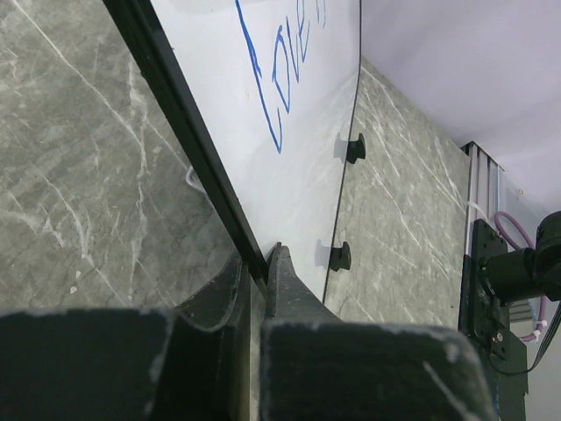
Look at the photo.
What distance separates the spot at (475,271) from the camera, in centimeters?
Approximately 45.9cm.
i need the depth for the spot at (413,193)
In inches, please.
The camera is 18.7in from the spot at (413,193).
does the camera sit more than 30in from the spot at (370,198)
No
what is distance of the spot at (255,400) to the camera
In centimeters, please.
That's 6.9cm.
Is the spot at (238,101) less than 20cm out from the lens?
Yes
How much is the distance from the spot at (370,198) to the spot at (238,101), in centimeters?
Best guess: 33.8cm.
